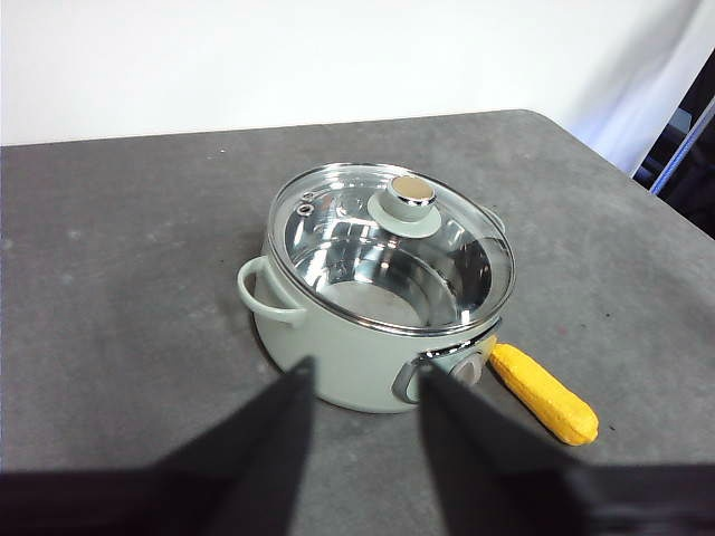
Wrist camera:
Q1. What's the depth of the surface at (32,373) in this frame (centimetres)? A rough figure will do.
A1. 45 centimetres

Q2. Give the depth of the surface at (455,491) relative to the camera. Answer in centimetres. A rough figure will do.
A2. 10 centimetres

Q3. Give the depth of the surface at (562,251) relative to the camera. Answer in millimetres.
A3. 762 millimetres

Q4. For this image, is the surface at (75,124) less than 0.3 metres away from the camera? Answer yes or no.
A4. no

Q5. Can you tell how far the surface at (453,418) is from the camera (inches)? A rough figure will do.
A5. 4 inches

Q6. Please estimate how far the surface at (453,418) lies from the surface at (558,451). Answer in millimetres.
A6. 20 millimetres

